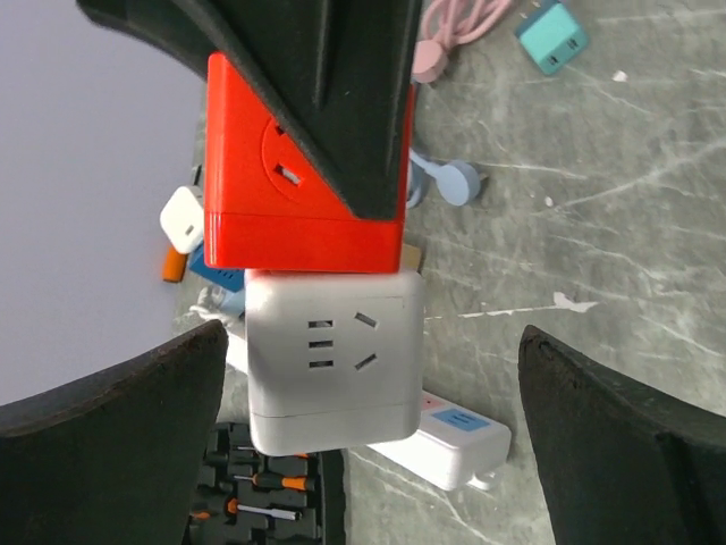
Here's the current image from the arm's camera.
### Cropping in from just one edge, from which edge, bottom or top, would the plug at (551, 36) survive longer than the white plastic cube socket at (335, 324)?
bottom

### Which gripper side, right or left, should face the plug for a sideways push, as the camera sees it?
right

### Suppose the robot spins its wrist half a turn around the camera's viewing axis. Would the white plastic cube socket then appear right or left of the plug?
right

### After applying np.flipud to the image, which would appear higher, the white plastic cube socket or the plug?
the white plastic cube socket

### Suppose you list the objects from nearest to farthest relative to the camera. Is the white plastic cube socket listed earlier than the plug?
yes

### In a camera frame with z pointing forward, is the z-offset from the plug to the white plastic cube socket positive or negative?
negative

